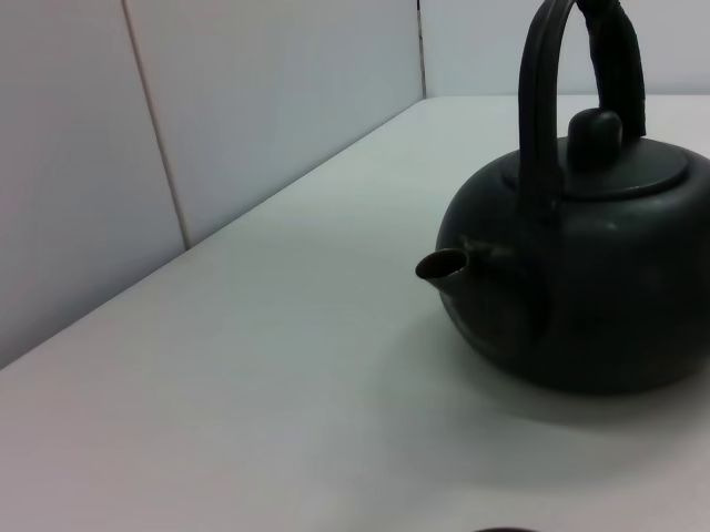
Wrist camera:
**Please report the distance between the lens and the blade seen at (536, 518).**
No blade in view, so I can't say.

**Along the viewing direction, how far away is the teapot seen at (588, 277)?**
About 24.6 cm.

